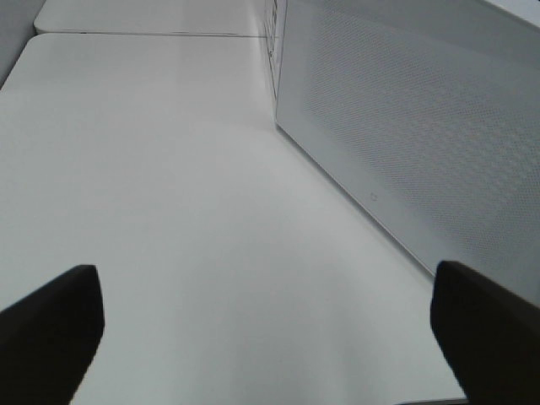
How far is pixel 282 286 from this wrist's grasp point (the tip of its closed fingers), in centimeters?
27.8

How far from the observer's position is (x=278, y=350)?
13.81 inches

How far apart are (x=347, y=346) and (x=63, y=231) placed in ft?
0.957

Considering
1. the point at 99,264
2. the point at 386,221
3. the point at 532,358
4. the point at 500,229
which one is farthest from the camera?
the point at 386,221

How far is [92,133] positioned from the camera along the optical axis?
516 millimetres

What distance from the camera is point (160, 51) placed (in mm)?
651

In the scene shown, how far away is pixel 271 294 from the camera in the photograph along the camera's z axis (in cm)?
38.5

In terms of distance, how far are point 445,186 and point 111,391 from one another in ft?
1.012

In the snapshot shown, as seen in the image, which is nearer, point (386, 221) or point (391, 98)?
point (391, 98)

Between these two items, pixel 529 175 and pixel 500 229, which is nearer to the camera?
pixel 529 175

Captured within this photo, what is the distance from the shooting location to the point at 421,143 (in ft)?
1.141

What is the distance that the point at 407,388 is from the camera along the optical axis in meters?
0.338

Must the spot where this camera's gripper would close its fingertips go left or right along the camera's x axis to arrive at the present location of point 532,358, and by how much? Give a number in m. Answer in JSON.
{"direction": "right", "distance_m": 0.051}

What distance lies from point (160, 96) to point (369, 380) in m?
0.431

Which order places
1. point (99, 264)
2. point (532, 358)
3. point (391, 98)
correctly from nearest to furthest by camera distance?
point (532, 358) < point (391, 98) < point (99, 264)

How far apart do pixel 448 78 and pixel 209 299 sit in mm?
268

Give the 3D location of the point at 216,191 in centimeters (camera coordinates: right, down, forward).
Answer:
(-5.8, 0.9, 46.5)

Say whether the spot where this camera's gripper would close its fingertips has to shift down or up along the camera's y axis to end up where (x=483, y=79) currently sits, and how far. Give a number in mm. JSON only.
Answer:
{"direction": "up", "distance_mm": 102}

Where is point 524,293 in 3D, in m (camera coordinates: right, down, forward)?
(0.192, 0.082, 0.315)

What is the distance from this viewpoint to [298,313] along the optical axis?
0.374m

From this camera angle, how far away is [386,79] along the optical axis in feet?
1.163

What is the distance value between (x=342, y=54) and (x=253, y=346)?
27.2cm

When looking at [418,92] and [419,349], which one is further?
[419,349]

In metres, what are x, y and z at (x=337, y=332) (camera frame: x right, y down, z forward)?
(0.060, 0.130, 0.365)

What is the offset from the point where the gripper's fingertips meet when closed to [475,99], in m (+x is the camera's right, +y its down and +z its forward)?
(0.144, -0.091, 0.171)

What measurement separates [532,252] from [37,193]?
459 millimetres

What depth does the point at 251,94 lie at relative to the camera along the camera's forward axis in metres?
0.591
